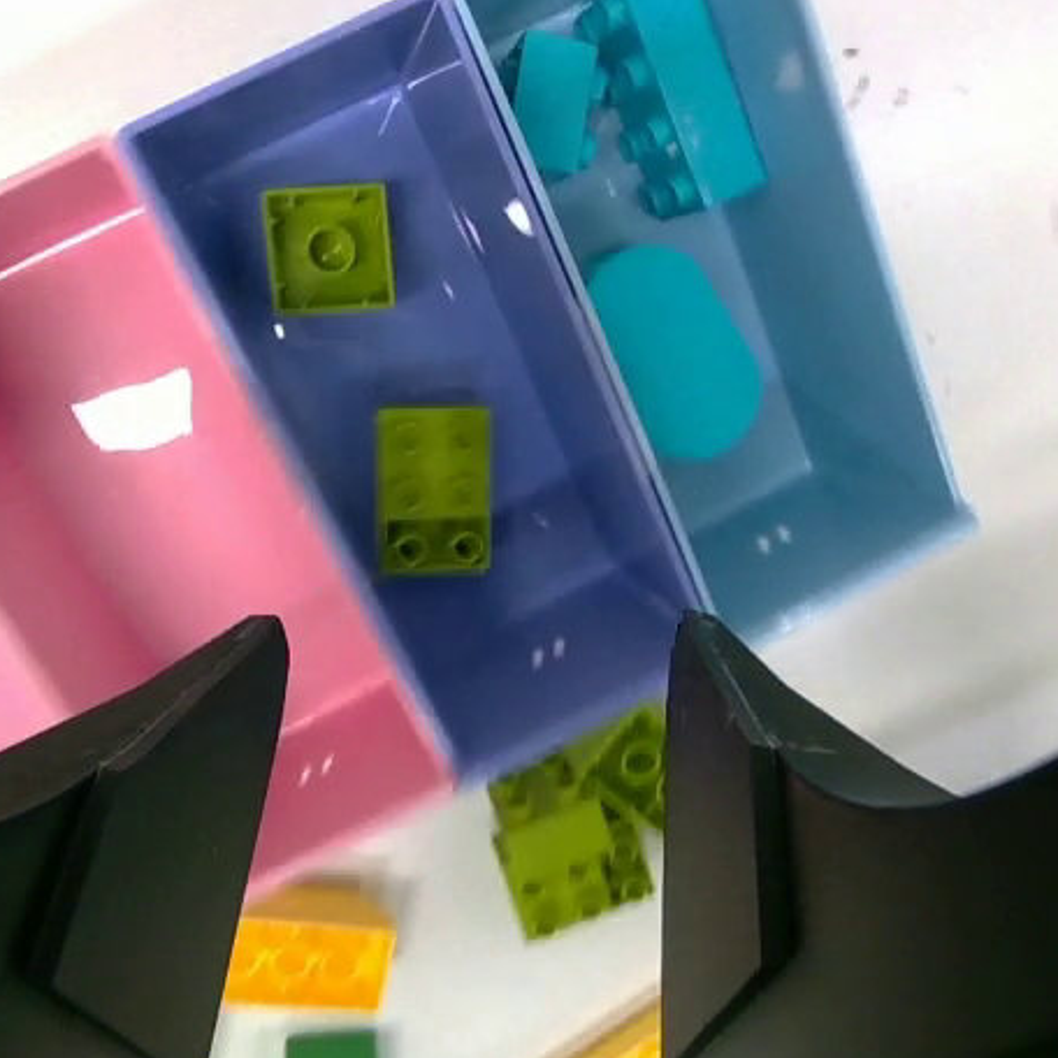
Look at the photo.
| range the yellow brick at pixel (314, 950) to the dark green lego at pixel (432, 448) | 6.5 inches |
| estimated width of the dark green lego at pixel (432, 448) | 1.2 inches |
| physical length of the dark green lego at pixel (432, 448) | 1.9 inches |
